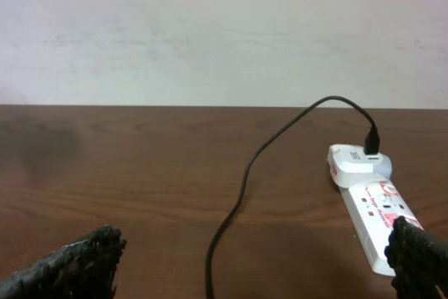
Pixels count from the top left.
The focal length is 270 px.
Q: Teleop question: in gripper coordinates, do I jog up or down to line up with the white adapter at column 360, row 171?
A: Move the gripper down.
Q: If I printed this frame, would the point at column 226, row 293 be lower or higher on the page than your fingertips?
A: The point at column 226, row 293 is lower in the frame.
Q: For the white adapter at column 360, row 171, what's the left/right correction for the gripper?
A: About 12.9 cm right.
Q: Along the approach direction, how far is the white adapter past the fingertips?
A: About 20.3 cm along the axis.
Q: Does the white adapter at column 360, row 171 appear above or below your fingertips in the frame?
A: In the frame, the white adapter at column 360, row 171 is above the fingertips.
